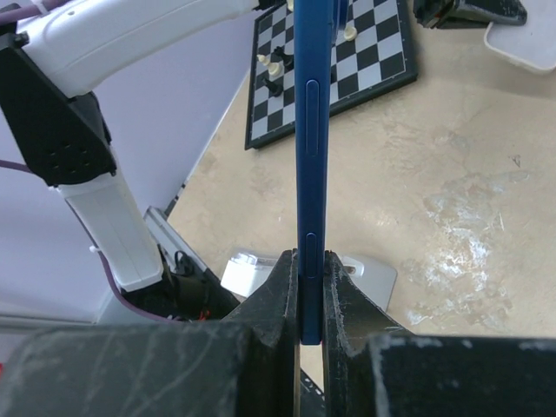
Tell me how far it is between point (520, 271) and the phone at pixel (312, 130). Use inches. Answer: Best guess: 14 inches.
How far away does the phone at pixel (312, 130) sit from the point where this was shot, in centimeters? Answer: The camera is 9 centimeters from the phone at pixel (312, 130).
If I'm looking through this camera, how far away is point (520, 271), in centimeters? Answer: Approximately 35 centimeters.
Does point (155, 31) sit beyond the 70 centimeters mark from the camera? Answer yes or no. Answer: no
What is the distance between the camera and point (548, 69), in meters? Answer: Approximately 0.34 meters.
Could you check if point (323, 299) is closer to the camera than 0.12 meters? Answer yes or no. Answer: yes
